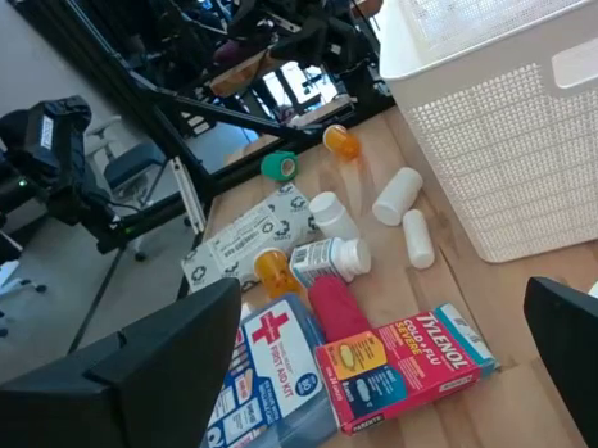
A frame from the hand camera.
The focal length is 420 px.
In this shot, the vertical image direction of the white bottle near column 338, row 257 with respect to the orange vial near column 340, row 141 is down.
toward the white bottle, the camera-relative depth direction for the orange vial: closer
